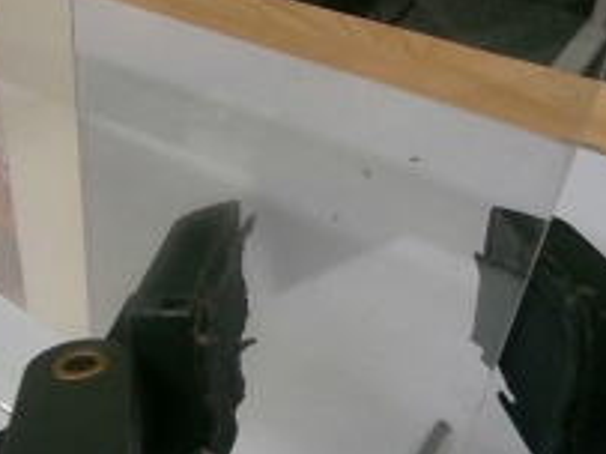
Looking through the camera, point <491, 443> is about 7.8 inches away.
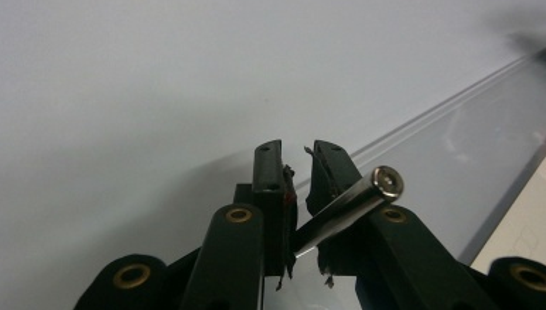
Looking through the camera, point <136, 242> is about 4.0 inches away.
